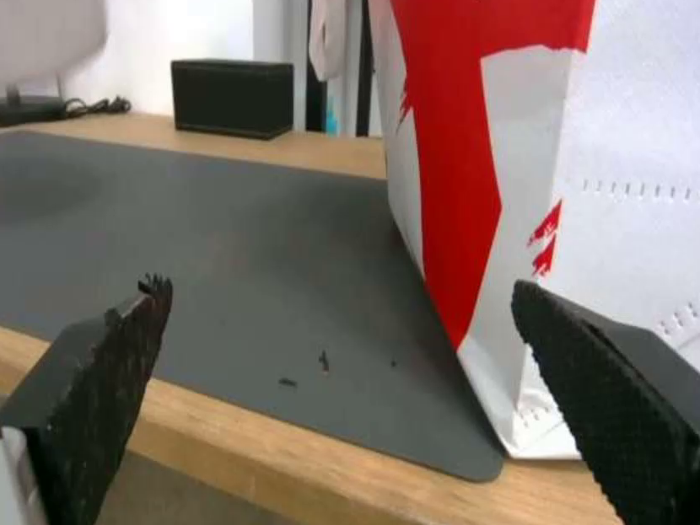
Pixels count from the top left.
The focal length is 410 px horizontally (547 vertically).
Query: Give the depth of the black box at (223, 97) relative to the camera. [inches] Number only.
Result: 29
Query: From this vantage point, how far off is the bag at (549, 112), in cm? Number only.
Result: 15
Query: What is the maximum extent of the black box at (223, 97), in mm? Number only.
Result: 226
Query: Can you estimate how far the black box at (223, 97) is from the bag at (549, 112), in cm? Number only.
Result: 67
